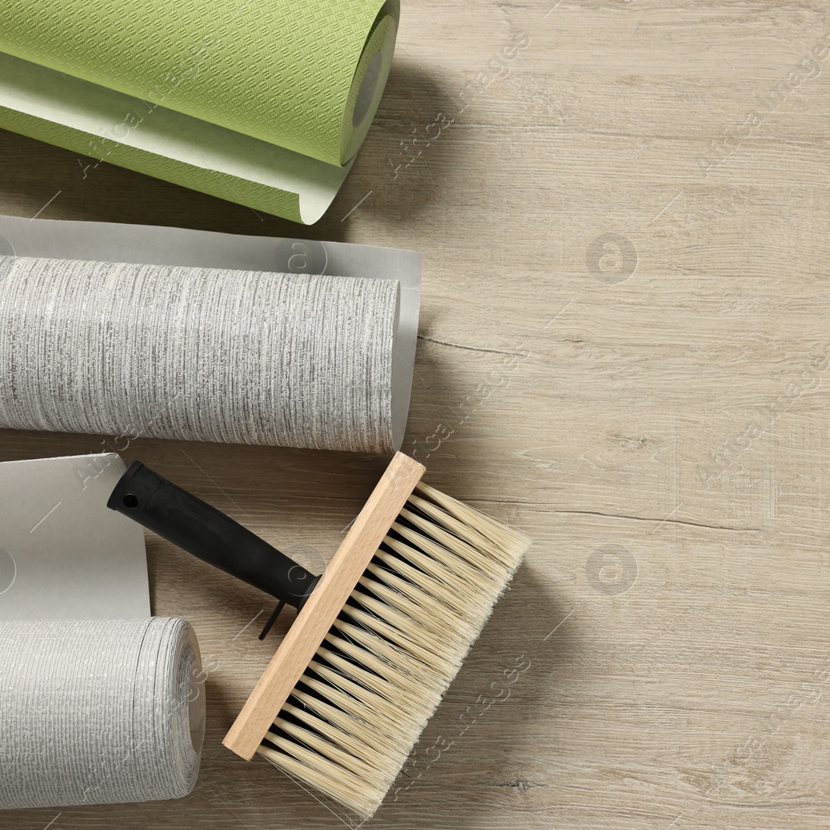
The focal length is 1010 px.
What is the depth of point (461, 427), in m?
0.571
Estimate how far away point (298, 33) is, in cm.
49.1
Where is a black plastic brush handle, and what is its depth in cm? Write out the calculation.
Position in the image: (209, 534)
Endpoints: (120, 481), (309, 593)
Size in pixels = √((309 - 120)² + (593 - 481)²) = 220 px
Real size ≈ 10.9 cm
Depth = focal length · real size / size in pixels = 1010 · 10.9 / 220 = 50.0 cm
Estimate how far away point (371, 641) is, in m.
0.508
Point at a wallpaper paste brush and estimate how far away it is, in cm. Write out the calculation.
Position in the image: (350, 621)
Endpoints: (133, 464), (436, 703)
Size in pixels = √((436 - 133)² + (703 - 464)²) = 386 px
Real size ≈ 19.4 cm
Depth = focal length · real size / size in pixels = 1010 · 19.4 / 386 = 50.8 cm
